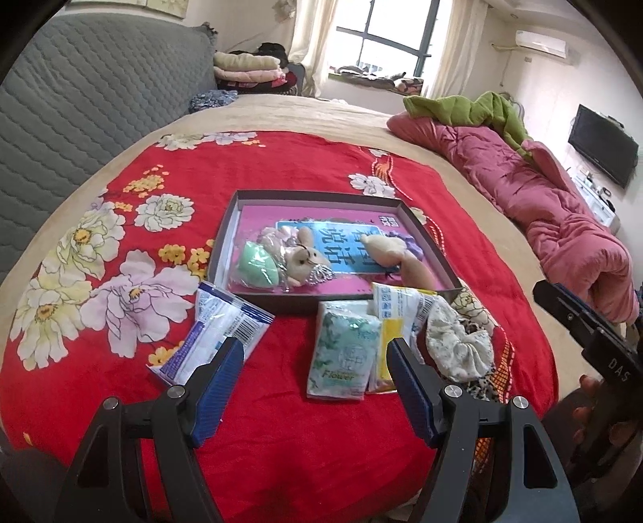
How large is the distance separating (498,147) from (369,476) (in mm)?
1146

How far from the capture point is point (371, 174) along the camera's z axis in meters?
0.56

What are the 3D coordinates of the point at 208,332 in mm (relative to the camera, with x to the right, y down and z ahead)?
(-92, 48, 193)

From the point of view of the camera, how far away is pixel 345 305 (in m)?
0.24

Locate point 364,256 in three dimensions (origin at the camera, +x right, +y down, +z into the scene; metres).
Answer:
(0.067, -0.027, 0.347)

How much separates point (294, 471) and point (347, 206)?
15.92 inches

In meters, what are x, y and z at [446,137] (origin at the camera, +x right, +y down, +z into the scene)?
(0.561, -0.601, 0.850)

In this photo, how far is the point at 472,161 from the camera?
765mm

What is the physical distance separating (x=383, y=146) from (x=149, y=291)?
873 mm

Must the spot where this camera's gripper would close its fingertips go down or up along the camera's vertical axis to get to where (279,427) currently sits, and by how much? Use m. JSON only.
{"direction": "down", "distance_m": 0.094}

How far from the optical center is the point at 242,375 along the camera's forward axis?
0.681 ft

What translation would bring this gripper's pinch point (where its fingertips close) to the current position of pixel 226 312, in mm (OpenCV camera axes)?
(-81, -2, 80)

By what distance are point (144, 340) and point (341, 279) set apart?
0.779 ft

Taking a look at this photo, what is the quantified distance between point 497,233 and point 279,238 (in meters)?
0.57

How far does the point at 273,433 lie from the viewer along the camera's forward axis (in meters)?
0.18

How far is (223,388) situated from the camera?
0.09 m

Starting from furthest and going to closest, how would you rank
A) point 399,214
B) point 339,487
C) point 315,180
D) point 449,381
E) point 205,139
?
point 205,139 → point 315,180 → point 399,214 → point 449,381 → point 339,487

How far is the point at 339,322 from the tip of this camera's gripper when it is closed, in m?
0.07

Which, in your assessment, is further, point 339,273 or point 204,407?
point 339,273

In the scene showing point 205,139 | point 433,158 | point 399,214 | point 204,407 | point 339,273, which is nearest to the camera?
point 204,407

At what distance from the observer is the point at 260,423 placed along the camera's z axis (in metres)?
0.18

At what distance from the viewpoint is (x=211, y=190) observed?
0.41m

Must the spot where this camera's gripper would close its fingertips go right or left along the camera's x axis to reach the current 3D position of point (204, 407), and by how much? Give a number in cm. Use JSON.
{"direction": "left", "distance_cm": 3.8}

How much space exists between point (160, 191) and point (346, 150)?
1.586 ft

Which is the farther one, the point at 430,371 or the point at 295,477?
the point at 295,477

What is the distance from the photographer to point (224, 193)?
16.24 inches
